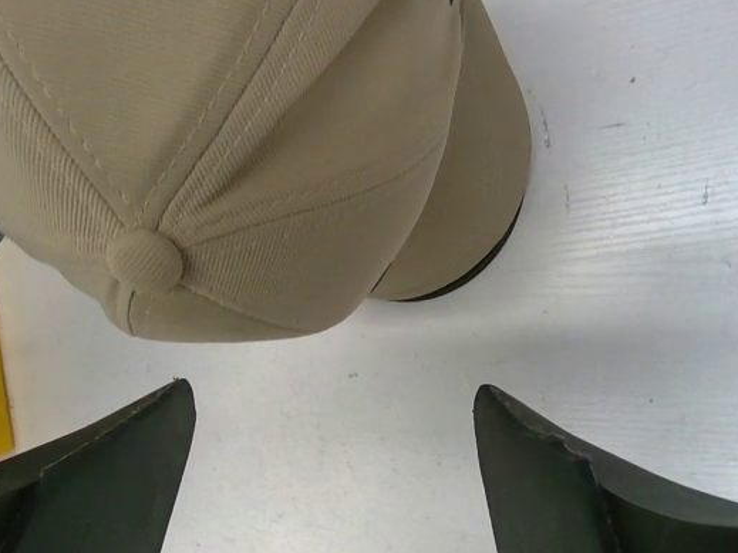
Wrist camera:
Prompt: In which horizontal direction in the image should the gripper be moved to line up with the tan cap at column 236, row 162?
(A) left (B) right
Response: A

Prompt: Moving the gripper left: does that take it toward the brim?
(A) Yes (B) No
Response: B

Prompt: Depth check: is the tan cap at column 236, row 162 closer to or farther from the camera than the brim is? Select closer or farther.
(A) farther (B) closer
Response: B

